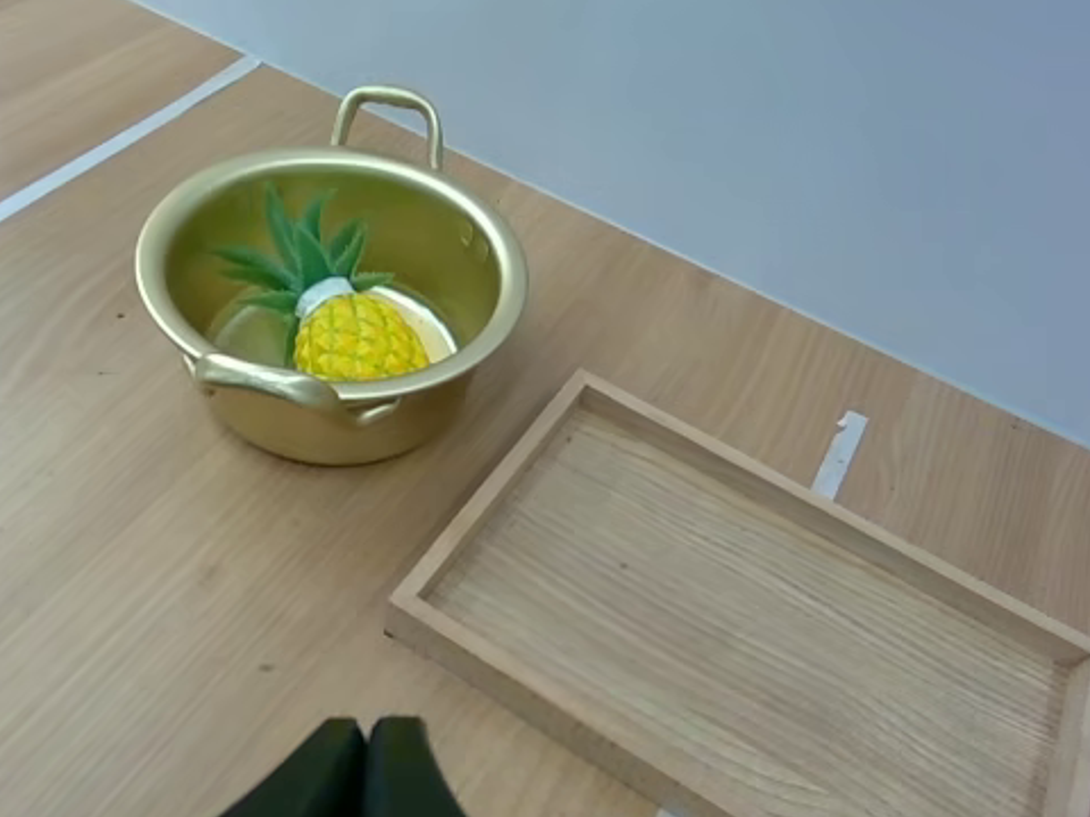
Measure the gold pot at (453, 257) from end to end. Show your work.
True size ≈ 16.0 cm
Edges: (256, 155), (433, 433)
Size in pixels = √((433 - 256)² + (433 - 155)²) = 330 px
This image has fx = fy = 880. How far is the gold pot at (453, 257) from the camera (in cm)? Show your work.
Depth = focal length × true size / size in pixels = 880 × 16.0 / 330 = 42.7 cm
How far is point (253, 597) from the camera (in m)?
0.362
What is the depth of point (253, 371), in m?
0.306
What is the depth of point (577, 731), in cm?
32.9
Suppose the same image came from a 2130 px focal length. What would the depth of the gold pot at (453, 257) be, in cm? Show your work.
Depth = focal length × true size / size in pixels = 2130 × 16.0 / 330 = 103.3 cm
